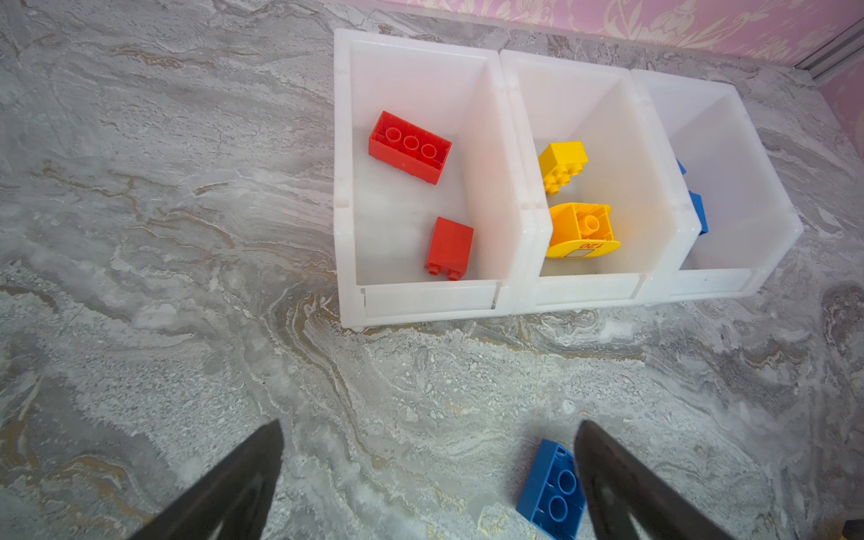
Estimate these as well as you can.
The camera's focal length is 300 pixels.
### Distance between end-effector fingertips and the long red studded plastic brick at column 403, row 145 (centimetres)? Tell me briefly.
roughly 21.6 centimetres

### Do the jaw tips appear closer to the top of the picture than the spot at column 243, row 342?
No.

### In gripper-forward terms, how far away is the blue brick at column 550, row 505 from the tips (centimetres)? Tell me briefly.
5.0 centimetres more.

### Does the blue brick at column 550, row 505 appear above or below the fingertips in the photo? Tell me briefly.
The blue brick at column 550, row 505 appears below the fingertips in the photo.

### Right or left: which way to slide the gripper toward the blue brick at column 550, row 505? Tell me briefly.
Right, judging by the image.

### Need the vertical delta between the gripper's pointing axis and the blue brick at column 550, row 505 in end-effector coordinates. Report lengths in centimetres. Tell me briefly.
Shift 13.4 centimetres down to line up.

